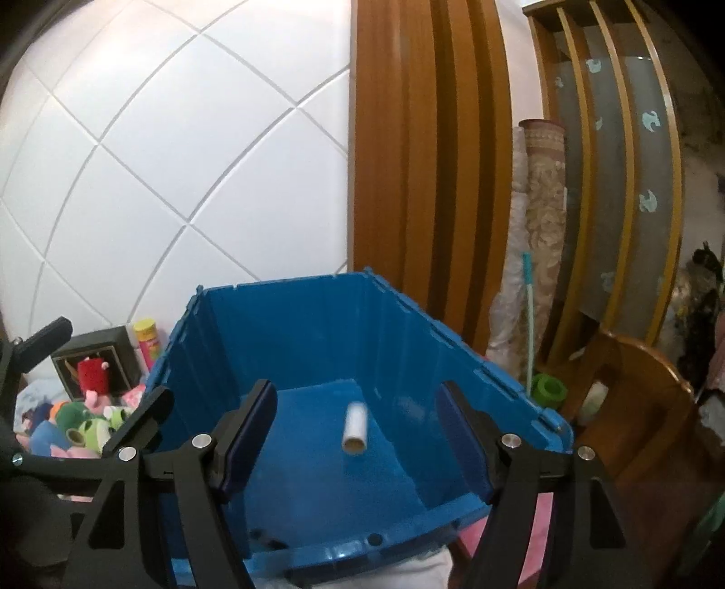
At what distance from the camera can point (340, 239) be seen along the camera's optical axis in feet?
2.501

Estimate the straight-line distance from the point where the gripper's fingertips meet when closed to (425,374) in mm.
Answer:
307

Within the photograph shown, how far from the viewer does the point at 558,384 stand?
924mm

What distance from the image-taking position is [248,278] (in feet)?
2.376

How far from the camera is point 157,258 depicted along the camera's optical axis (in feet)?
2.019

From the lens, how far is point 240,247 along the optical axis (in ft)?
2.251

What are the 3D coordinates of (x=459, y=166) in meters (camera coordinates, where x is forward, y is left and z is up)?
(0.616, -0.263, 0.368)

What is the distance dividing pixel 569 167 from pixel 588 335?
785 mm

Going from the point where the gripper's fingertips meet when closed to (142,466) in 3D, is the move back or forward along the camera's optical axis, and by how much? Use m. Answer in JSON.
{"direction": "back", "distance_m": 0.062}

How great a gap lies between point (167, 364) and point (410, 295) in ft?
1.926

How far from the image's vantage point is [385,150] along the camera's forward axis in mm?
592

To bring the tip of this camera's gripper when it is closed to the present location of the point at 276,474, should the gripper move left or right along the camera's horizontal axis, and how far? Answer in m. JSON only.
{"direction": "left", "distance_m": 0.156}

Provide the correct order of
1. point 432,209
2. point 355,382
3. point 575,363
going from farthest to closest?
point 575,363 > point 355,382 > point 432,209

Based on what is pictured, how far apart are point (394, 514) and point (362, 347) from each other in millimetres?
398

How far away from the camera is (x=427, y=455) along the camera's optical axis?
0.404m

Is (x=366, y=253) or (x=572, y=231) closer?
(x=366, y=253)

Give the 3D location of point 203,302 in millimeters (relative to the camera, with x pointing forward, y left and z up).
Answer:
(517, 318, 16)

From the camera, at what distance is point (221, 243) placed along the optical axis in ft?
2.181

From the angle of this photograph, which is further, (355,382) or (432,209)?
(355,382)

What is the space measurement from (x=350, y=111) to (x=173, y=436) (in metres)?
0.775

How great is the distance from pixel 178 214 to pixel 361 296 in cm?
53.1

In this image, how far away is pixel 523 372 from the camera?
976mm

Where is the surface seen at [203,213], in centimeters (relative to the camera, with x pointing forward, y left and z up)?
(61.8, 39.8, 25.1)

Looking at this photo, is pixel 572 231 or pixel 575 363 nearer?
pixel 572 231

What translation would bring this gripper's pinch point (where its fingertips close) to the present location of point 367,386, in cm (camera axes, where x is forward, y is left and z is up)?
(52.6, -2.5, -14.7)

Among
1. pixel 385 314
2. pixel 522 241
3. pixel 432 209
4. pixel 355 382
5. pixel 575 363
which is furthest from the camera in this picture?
pixel 575 363

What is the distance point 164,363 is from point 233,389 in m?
0.340
